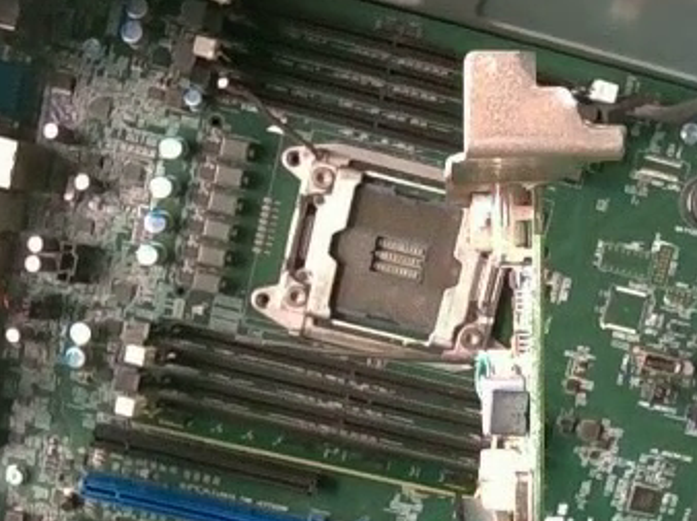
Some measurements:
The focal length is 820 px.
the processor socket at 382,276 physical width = 84 mm.
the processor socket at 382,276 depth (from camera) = 315 mm.
